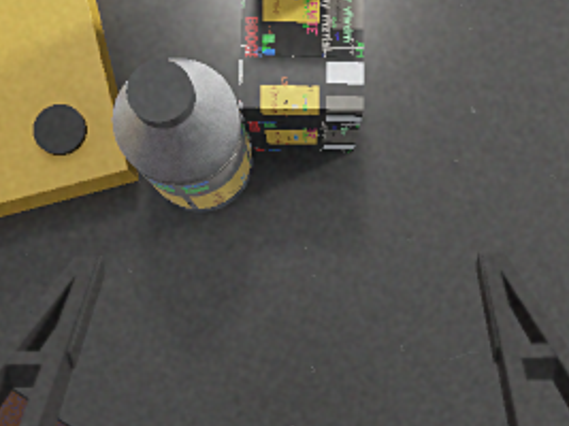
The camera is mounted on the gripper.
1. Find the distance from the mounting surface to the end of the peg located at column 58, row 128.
6 millimeters.
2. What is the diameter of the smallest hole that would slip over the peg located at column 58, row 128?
30 millimeters.
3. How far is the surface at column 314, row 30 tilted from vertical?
90 degrees.
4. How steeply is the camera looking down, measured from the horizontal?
82 degrees.
